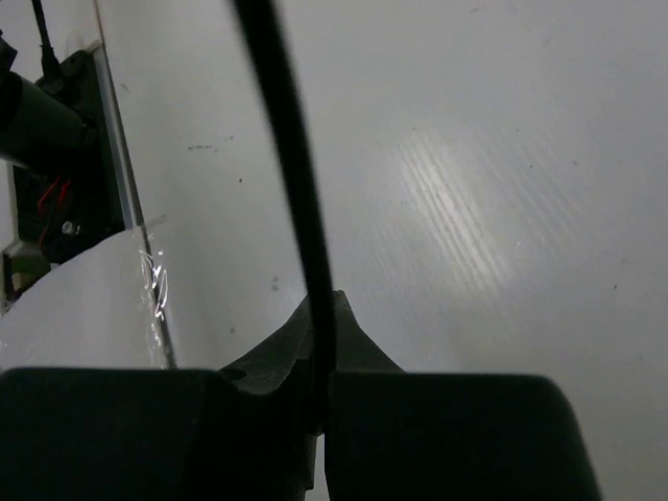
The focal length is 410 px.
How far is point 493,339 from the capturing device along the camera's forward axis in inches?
7.95

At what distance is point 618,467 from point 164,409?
208 mm

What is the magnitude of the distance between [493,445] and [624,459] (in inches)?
7.65

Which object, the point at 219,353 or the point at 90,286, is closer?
the point at 219,353

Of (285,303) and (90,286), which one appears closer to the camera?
(285,303)

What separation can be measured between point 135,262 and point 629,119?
1.038 ft

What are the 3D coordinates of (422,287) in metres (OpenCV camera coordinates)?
(0.042, 0.022, 0.221)

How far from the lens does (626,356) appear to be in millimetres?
181

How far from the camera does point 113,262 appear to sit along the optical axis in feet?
0.973

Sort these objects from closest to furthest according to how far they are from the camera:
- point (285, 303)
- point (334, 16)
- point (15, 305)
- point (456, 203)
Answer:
point (456, 203) < point (285, 303) < point (334, 16) < point (15, 305)

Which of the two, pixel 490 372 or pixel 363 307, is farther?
pixel 363 307

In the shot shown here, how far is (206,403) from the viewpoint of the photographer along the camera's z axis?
3.2 centimetres

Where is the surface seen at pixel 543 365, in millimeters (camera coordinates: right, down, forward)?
(94, 56, 192)

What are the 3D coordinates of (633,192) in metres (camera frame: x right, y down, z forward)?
(0.141, -0.027, 0.198)

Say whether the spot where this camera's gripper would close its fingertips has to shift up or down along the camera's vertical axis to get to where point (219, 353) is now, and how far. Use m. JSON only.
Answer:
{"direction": "down", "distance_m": 0.046}

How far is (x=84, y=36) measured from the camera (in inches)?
15.37

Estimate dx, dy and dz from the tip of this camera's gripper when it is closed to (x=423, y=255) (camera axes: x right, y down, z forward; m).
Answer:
(0.050, -0.015, 0.076)

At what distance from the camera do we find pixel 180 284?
278 millimetres

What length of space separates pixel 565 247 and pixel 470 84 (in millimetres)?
111

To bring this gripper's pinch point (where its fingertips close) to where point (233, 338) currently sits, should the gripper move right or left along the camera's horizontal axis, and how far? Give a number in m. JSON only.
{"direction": "left", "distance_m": 0.062}

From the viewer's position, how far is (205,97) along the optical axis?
1.041 feet

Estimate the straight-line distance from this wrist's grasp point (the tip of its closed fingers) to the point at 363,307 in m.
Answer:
0.083

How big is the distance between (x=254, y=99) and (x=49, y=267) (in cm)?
21.5

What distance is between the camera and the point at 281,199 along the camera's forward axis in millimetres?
267

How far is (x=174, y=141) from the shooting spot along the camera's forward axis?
316 millimetres

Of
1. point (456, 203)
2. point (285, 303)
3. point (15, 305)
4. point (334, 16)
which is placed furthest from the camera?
point (15, 305)

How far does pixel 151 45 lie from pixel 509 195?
0.330m
